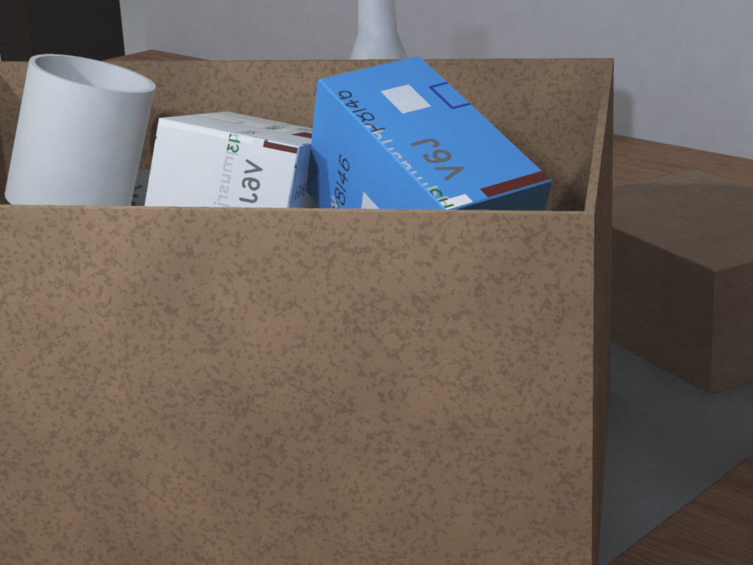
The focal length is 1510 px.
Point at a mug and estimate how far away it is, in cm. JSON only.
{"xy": [79, 133], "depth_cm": 82.9}
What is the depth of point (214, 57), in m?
1.997
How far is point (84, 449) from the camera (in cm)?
71.5
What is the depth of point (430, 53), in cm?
172.4
